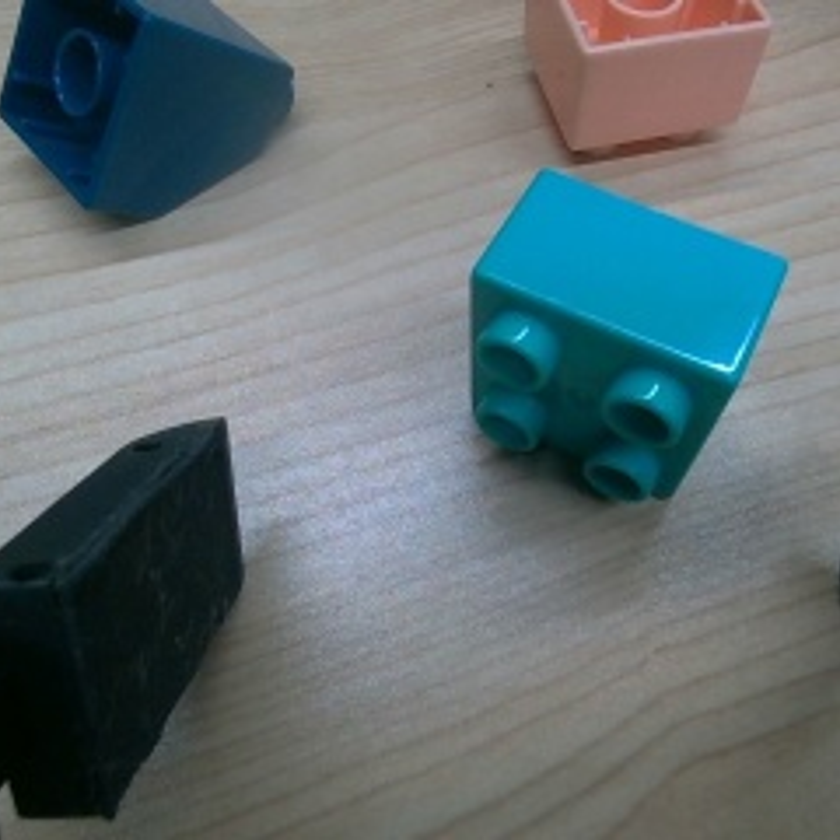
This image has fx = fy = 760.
- How wide do my fingers need to spread to hold the shiny teal brick? Measure in centimetres. Number only.
= 3.1
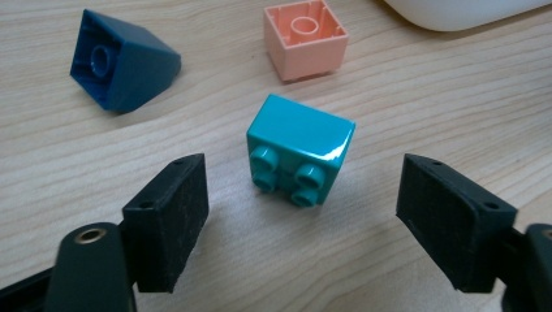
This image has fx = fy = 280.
- How wide do my fingers need to spread to hold the teal block at (300, 137)? Measure in centimetres. Number only.
= 3.2
